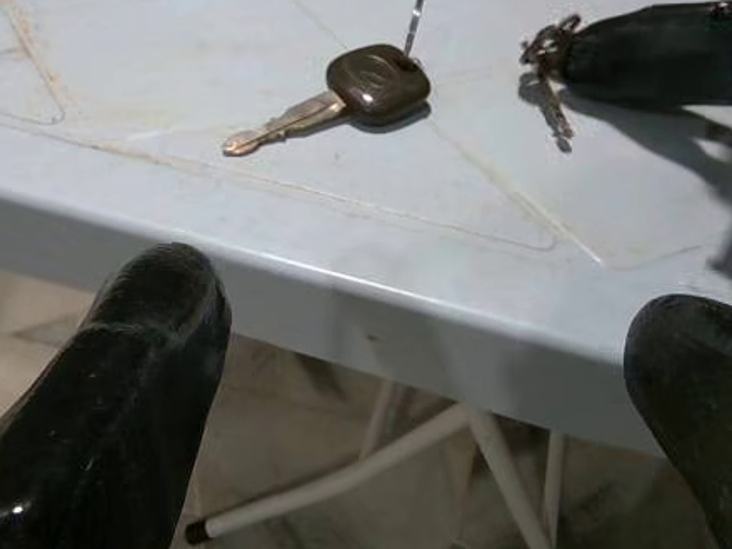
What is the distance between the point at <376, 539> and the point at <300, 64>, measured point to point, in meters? 0.715m
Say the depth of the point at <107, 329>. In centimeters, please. 7.4cm
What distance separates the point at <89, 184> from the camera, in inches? 8.4in
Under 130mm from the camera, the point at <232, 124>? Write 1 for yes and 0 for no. 0
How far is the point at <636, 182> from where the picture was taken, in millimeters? 228mm
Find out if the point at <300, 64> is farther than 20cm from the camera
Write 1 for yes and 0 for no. 1
